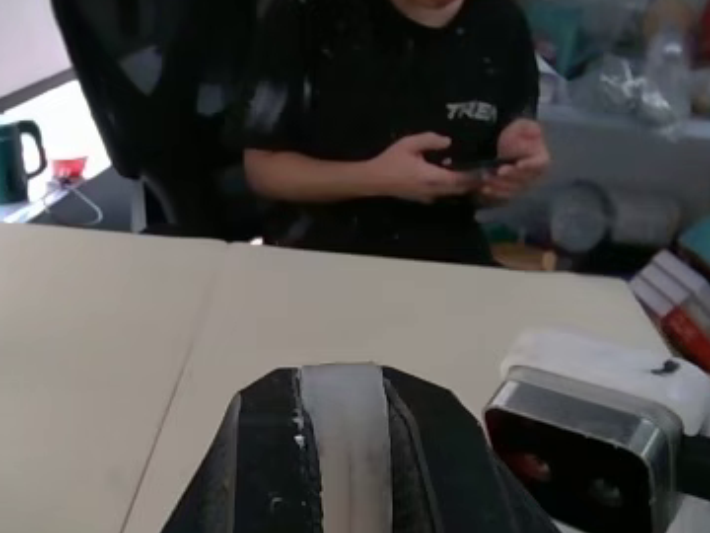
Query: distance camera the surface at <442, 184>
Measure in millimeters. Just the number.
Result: 1010
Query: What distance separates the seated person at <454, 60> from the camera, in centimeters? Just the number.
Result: 105.0
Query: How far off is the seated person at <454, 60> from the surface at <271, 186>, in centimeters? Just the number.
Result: 28.5
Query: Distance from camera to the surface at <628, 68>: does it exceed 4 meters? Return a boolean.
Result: False
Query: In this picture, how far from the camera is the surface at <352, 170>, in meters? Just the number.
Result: 1.028
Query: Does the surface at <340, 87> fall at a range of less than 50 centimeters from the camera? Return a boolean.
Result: False
